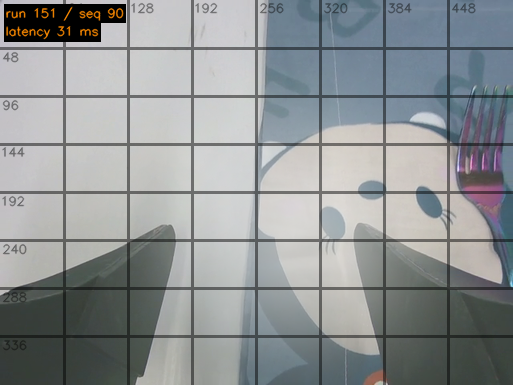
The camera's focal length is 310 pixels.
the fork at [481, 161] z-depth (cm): 18.4
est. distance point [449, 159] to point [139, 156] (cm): 18.9
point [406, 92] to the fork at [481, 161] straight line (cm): 6.2
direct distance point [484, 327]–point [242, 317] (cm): 11.8
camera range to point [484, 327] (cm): 6.1
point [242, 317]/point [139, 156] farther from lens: point [139, 156]
